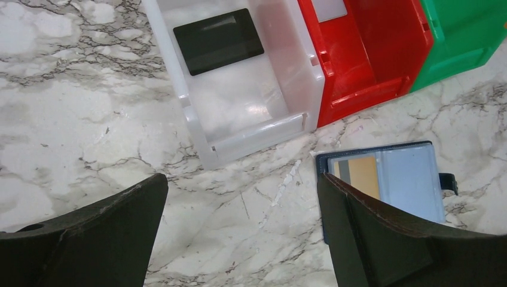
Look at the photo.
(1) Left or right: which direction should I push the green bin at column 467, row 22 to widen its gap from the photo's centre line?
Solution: right
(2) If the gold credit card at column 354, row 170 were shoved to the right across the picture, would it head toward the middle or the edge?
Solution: the edge
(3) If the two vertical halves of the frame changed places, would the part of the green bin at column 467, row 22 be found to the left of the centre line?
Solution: yes
